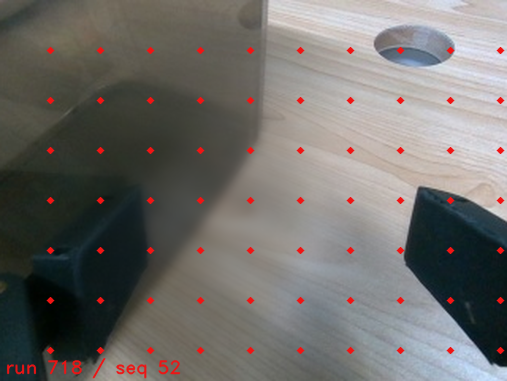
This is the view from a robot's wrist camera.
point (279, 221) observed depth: 15.9 cm.
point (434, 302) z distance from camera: 13.3 cm.
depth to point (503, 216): 15.2 cm.
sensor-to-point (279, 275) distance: 14.4 cm.
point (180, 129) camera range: 12.0 cm.
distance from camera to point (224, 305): 13.8 cm.
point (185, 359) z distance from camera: 12.7 cm.
